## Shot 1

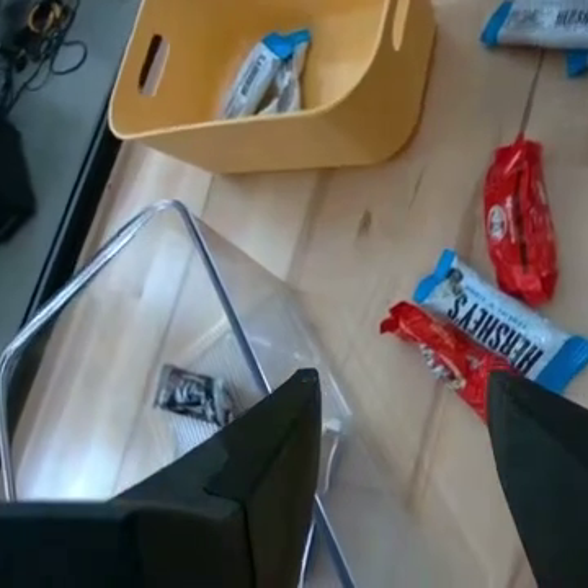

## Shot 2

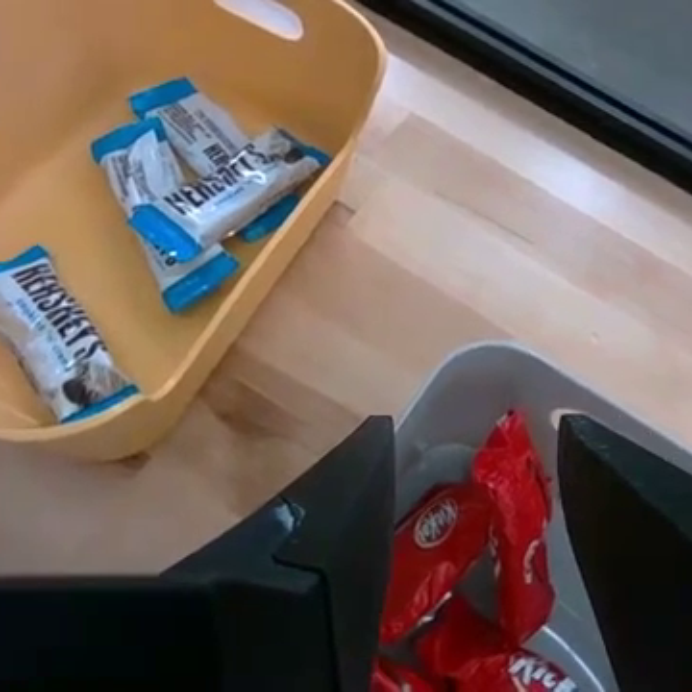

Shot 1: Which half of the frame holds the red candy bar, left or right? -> Right.
